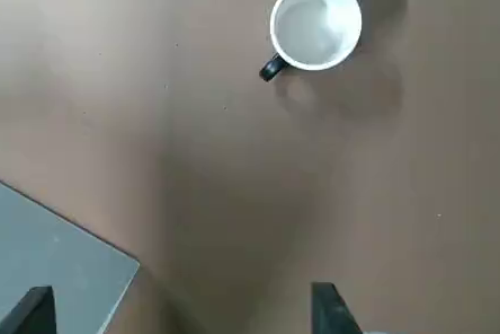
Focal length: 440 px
Are my fingertips within 25 cm of the mug? (yes/no)
Answer: no
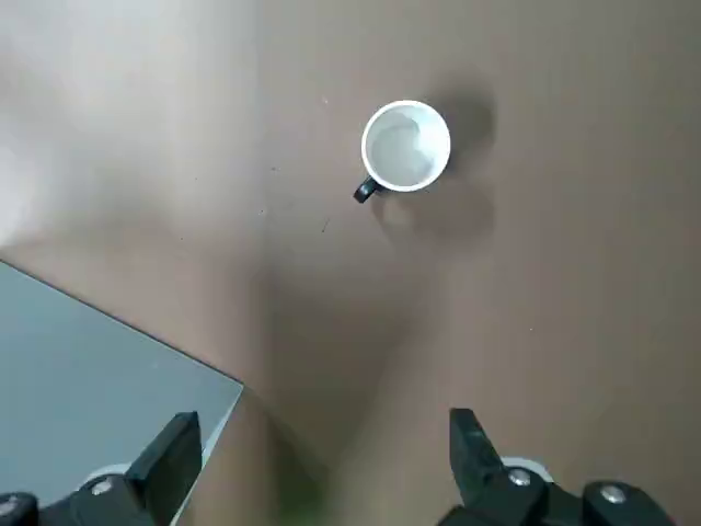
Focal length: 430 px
Are my fingertips within 20 cm of the mug? (yes/no)
Answer: no
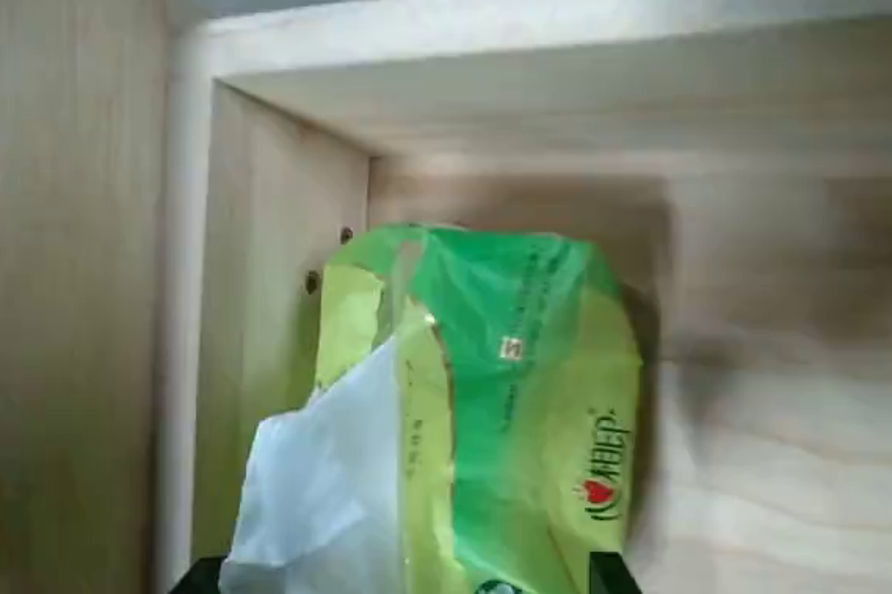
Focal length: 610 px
Are my fingertips within 20 cm of the drawer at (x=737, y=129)? (yes/no)
Answer: yes
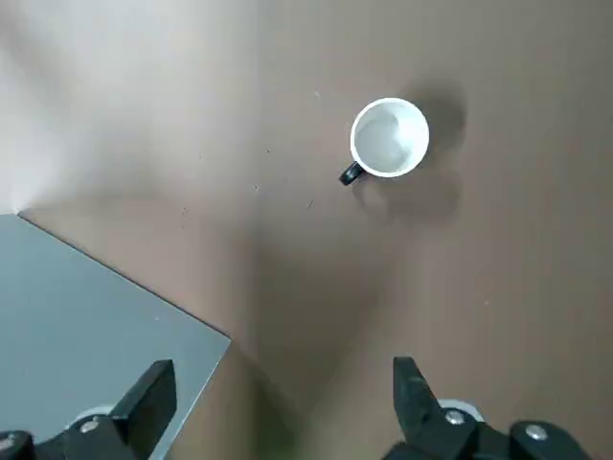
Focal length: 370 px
Are my fingertips within 93 cm of the mug? (yes/no)
Answer: yes
